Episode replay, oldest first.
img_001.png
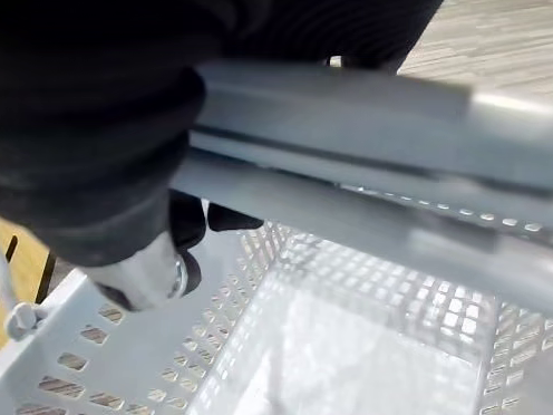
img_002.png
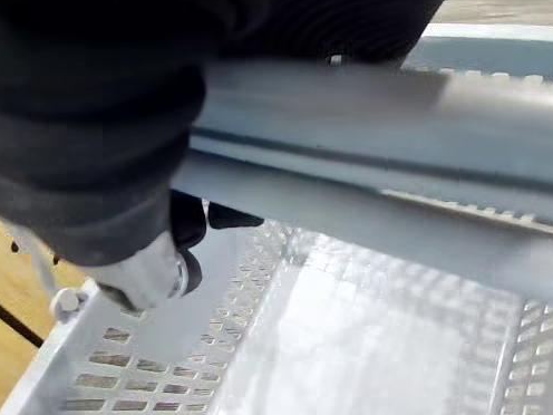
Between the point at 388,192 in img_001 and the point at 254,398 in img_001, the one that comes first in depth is the point at 388,192 in img_001.
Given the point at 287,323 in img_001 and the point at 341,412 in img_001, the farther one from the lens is the point at 287,323 in img_001.
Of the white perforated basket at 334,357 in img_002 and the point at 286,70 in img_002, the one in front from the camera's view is the point at 286,70 in img_002.
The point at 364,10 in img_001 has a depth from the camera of 0.06 m.
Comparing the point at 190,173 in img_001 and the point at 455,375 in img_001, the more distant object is the point at 455,375 in img_001.
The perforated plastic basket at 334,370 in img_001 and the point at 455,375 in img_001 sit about 0.10 m from each other.
